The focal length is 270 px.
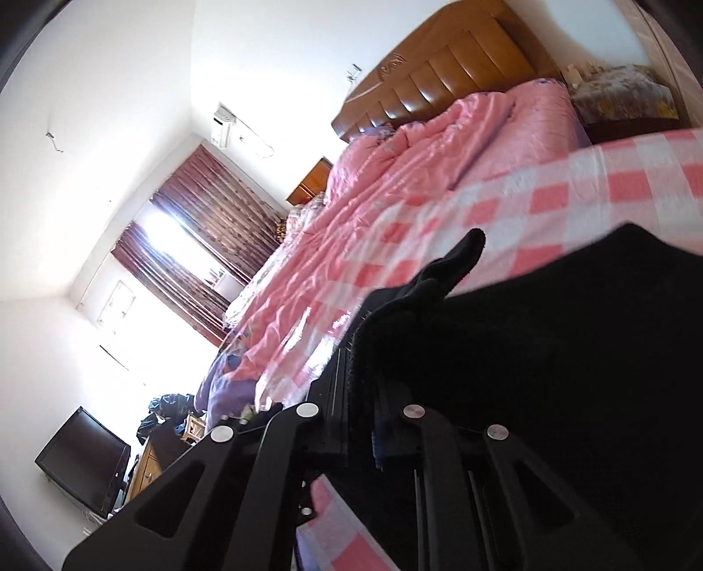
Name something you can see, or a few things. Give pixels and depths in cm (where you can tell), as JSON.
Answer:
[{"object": "television", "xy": [83, 465]}, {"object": "pink quilt", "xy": [439, 167], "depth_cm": 80.0}, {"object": "black pants", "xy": [548, 351], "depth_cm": 15.9}]

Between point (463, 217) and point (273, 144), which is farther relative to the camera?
point (273, 144)

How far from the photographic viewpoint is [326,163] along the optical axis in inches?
107.71

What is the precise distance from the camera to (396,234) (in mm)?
545

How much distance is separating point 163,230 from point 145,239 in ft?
1.051

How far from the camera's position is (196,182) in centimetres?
341.0

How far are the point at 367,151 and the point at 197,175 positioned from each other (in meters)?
3.259

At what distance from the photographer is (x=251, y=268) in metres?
3.825

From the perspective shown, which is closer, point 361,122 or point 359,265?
point 359,265

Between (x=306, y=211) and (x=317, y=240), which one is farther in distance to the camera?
(x=306, y=211)

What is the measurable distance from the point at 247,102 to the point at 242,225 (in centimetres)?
187.4

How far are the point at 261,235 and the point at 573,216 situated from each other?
411.4 cm

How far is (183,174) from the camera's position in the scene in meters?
3.311

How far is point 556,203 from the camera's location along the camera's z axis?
0.239m

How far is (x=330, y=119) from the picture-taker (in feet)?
6.990

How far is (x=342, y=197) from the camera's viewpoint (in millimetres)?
1284

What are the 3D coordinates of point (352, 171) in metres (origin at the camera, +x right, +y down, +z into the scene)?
(0.007, -0.728, 1.505)

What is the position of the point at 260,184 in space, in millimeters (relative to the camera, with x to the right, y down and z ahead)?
(-1421, -1707, 3848)
